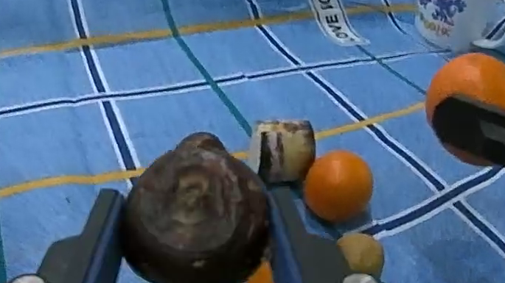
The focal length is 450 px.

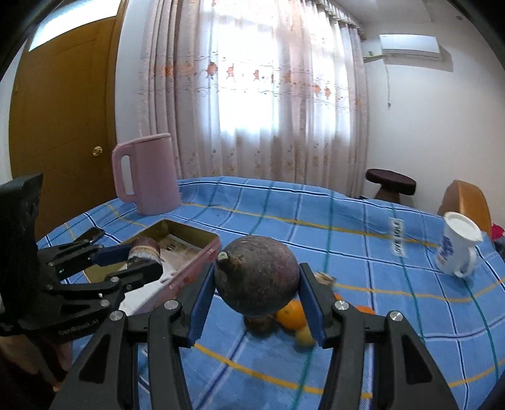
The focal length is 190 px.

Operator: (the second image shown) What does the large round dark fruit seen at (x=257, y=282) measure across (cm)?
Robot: approx. 4.6 cm
